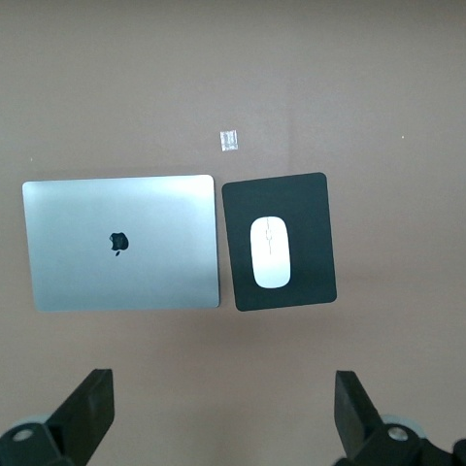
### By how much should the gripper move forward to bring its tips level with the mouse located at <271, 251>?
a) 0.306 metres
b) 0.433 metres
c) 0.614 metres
b)

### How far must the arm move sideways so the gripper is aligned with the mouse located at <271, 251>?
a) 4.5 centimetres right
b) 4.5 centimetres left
a)

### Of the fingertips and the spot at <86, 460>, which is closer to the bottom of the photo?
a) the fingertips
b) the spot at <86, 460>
b)

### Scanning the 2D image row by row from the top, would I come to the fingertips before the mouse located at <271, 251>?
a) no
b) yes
a)

